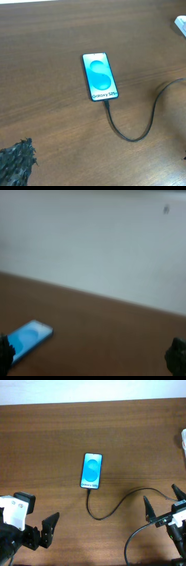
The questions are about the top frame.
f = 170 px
TCP to the phone at x=98, y=77 along tool axis - 0.377 meters
lateral gap to the phone at x=98, y=77 - 0.041 meters left
